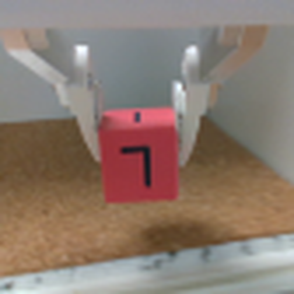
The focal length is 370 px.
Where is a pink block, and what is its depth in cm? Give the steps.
Position in the image: (138, 148)
Edge pixels: (103, 155), (176, 155)
Size in the image = 176 - 103 = 73 px
Actual size ≈ 3.2 cm
Depth = focal length · actual size / size in the image = 370 · 3.2 / 73 = 16.2 cm
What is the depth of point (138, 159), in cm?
16.1
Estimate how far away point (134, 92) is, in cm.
52.7
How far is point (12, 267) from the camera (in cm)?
20.5
